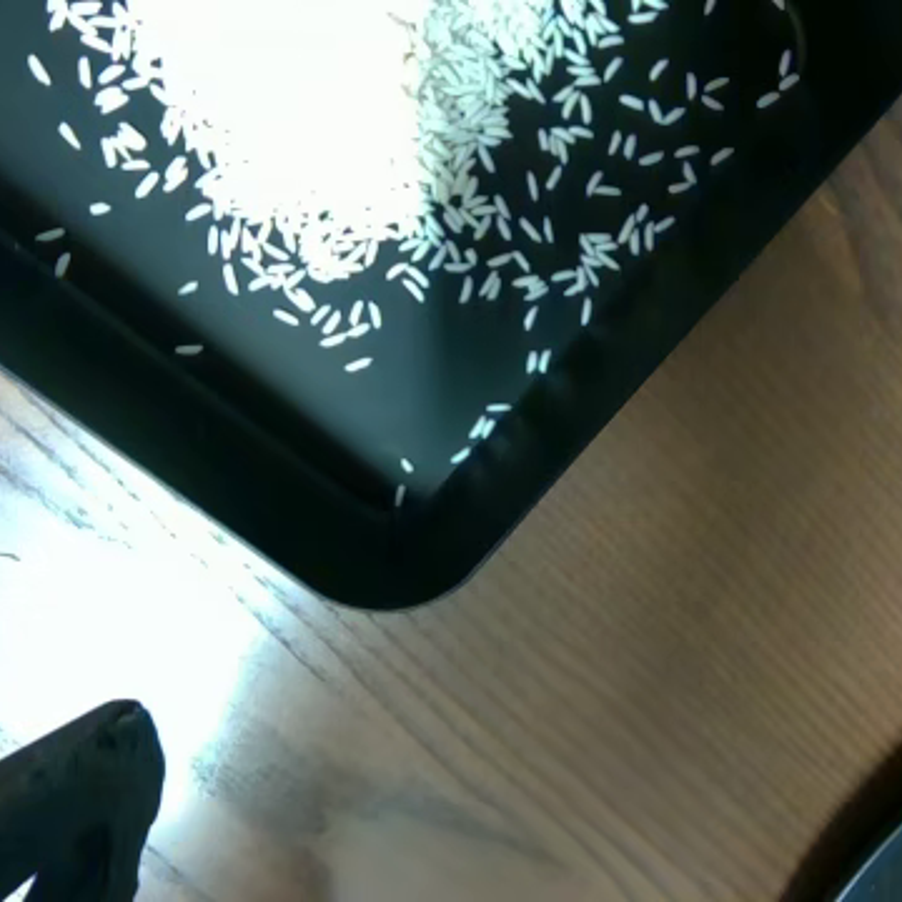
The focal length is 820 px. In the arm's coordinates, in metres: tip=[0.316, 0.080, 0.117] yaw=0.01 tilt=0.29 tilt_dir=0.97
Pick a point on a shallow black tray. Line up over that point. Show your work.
Shallow black tray: pixel (241, 424)
Where the gripper would land: (467, 494)
Offset right in the picture ≈ -0.055 m
Offset up in the picture ≈ 0.016 m
Picture right, in the arm's axes = (cos(yaw), sin(yaw)) = (cos(0.01), sin(0.01)) = (1.000, 0.010)
Picture up, in the arm's axes = (-sin(yaw), cos(yaw)) = (-0.010, 1.000)
Move = offset right × picture right + offset up × picture up = -0.055 × (1.000, 0.010) + 0.016 × (-0.010, 1.000) = (-0.055, 0.015) m
Target = tip + move = (0.316, 0.080) + (-0.055, 0.015) = (0.261, 0.095) m
Distance to move = √((-0.055)² + 0.015²) = 0.057 m
Lined up before moving (within 0.02 m)? 0.057 ≥ 0.02, so no
